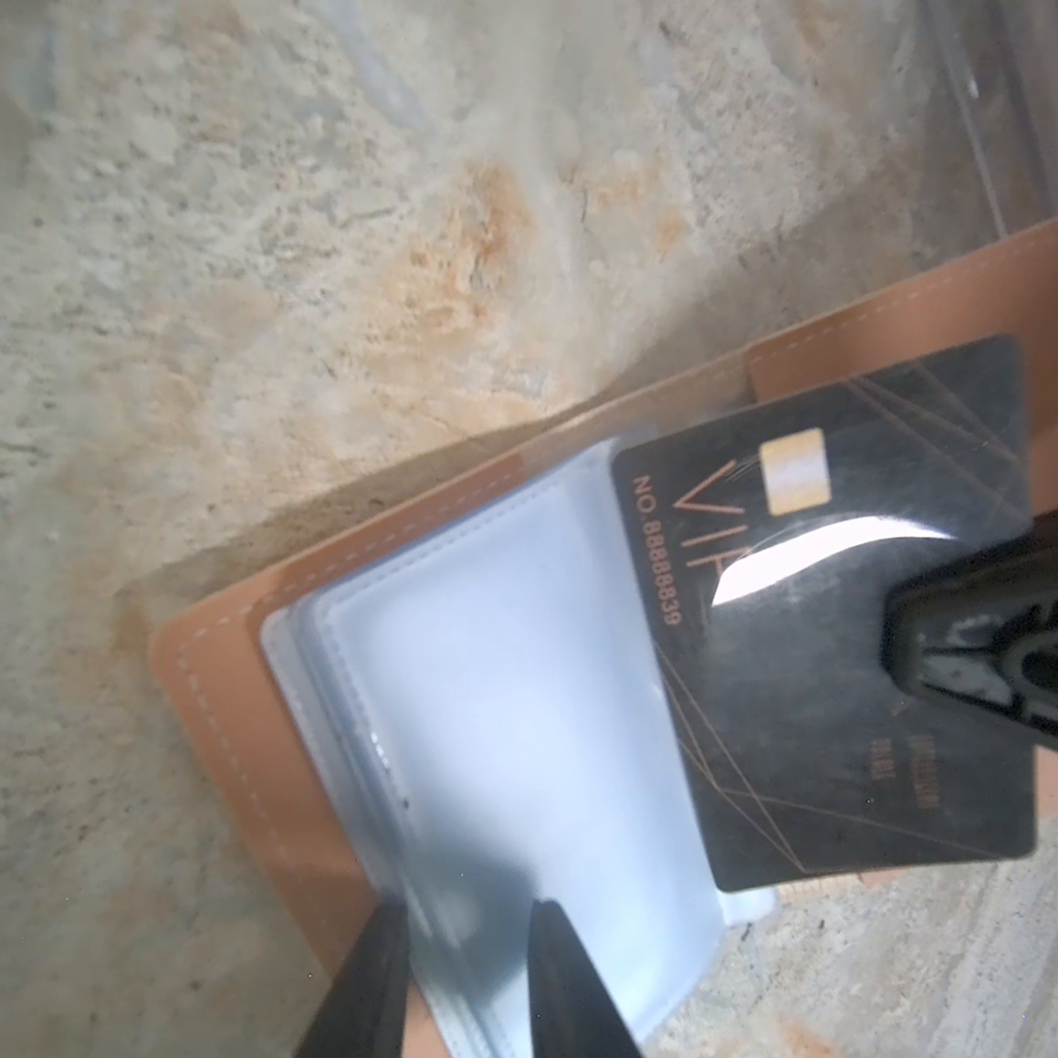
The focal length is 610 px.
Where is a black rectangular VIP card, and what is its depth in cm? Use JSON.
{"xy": [799, 504], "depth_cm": 10.2}
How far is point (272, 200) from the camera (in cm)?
7.9
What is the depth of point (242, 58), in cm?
7.6
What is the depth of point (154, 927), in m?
0.082
